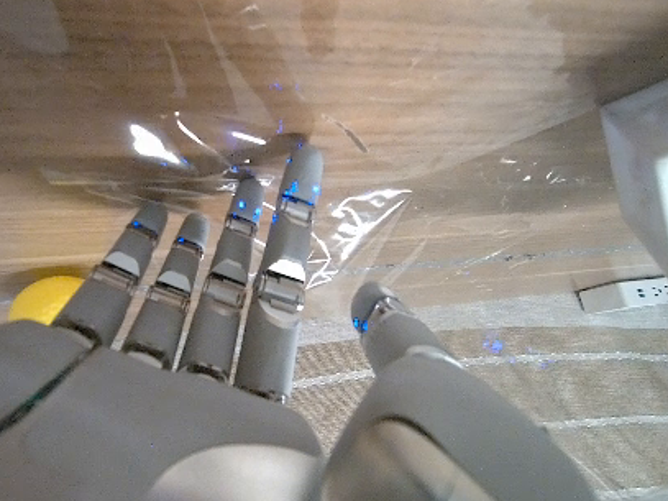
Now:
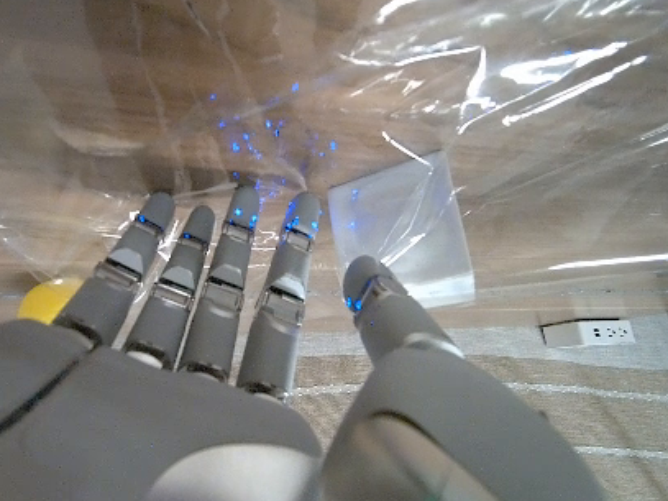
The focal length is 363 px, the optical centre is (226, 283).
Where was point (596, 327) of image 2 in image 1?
[640, 287]
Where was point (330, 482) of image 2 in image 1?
on the gripper
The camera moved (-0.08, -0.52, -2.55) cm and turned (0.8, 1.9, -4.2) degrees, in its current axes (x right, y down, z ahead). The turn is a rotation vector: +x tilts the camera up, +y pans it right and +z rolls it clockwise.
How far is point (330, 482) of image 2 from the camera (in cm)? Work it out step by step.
Match in image 1: it moves with the camera, so can't triangulate
Estimated depth: about 5.6 cm
